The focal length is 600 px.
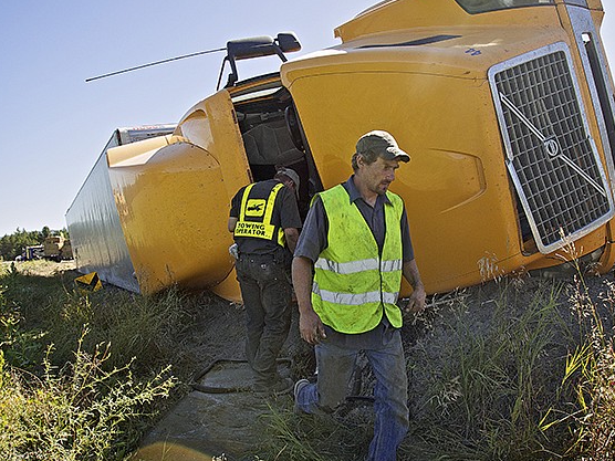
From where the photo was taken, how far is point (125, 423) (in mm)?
3475

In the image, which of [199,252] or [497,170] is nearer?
[497,170]

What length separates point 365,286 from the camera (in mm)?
2778

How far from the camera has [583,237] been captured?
3.57m

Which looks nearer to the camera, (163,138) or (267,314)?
(267,314)

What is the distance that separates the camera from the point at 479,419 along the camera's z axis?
9.29ft

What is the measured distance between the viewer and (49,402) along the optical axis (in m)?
2.92

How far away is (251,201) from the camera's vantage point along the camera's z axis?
4.16 meters

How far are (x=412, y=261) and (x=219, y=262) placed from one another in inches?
103

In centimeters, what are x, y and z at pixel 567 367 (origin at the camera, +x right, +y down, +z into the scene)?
(119, 63, 269)

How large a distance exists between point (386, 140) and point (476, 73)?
0.90 meters

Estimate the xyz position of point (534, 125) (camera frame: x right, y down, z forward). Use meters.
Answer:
(1.32, -0.61, 3.46)

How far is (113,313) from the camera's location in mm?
5416

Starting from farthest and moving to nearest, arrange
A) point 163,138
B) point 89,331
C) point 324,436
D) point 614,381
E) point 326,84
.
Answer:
point 163,138 > point 89,331 > point 326,84 > point 324,436 > point 614,381

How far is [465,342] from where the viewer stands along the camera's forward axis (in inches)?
127

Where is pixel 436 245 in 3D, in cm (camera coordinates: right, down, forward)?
(81, 10, 374)

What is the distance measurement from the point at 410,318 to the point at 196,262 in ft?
7.12

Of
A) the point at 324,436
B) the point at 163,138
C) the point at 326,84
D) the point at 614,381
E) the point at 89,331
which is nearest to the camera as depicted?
the point at 614,381

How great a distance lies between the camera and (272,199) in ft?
13.3

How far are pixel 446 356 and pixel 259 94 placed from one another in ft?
9.66

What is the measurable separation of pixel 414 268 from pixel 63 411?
1.82m

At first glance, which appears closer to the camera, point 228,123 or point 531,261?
point 531,261

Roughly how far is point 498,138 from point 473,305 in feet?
3.54
